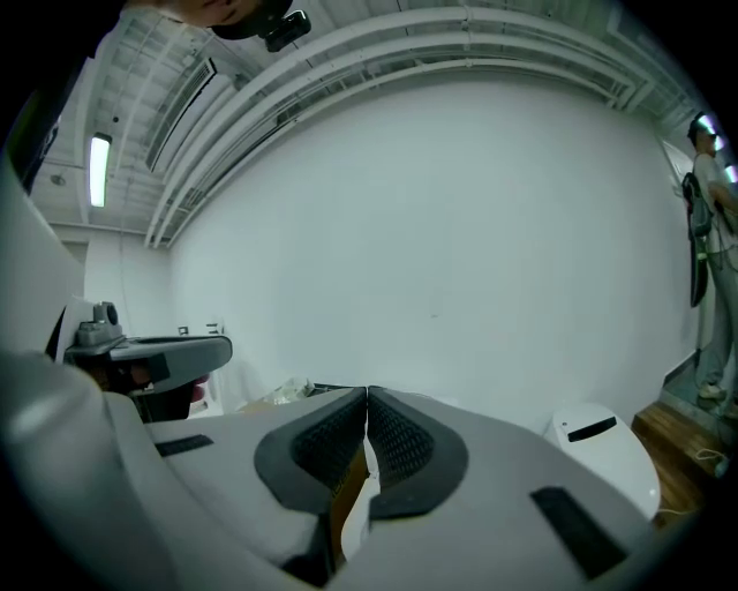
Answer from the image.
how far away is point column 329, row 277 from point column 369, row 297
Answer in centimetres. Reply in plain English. The estimated distance from point column 329, row 277 to point column 369, row 297 is 25.1 centimetres.
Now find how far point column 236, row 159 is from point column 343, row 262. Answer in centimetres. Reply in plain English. The straight-line distance between point column 343, row 262 and point column 236, row 159 is 171.8 centimetres.
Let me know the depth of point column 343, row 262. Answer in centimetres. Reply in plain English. From the lens, point column 343, row 262 is about 88.9 centimetres away.
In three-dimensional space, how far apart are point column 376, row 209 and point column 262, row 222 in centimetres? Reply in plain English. A straight line from point column 376, row 209 to point column 262, row 222 would be 89.0 centimetres long.
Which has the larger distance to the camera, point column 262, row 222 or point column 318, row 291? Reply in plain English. Given point column 262, row 222 and point column 318, row 291, the farther one from the lens is point column 262, row 222.
